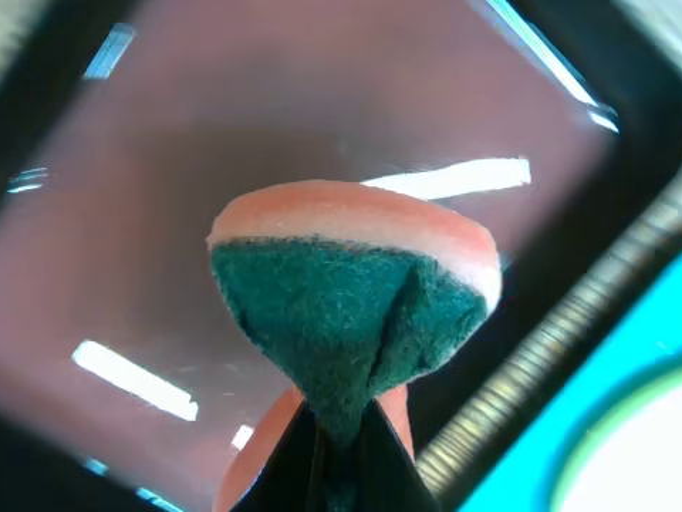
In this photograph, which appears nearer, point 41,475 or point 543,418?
point 41,475

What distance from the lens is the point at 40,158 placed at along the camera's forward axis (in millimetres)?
171

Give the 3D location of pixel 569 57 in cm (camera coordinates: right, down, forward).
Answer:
(8.7, -7.6, 17.5)

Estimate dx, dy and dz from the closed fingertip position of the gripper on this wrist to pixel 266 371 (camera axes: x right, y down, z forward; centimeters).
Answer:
(-3.2, 1.7, 10.8)

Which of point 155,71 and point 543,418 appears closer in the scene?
point 155,71

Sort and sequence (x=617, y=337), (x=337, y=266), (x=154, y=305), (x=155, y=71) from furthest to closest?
(x=617, y=337), (x=154, y=305), (x=155, y=71), (x=337, y=266)

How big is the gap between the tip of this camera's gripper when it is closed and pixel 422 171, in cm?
11.8

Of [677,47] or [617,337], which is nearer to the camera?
[677,47]

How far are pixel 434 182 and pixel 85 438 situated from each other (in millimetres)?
188

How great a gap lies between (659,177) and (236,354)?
176 millimetres

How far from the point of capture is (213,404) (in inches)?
8.06

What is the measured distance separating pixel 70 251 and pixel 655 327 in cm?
25.8

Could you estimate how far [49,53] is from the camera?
0.145 meters

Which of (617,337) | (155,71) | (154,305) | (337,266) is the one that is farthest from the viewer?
(617,337)

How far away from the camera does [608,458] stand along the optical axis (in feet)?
0.749

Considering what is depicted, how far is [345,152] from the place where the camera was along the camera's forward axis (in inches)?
7.12

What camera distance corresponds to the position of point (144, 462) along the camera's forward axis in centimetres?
20.9

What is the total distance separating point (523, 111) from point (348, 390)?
14.7 centimetres

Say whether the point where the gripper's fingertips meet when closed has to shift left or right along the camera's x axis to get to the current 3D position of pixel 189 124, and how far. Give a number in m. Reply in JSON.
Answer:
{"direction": "left", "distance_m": 0.056}

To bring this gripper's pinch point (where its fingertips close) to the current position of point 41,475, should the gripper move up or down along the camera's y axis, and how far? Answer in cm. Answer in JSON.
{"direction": "down", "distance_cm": 5.9}

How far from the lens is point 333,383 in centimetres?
8.1

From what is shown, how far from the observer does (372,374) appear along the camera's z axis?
0.082 m

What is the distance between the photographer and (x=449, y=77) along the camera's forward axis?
17.6cm

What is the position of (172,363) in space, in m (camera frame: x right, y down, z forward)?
(-0.073, 0.046, 0.198)

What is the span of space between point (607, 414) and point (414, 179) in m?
0.151

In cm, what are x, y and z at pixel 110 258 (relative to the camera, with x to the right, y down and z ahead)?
(-9.2, 0.1, 18.4)
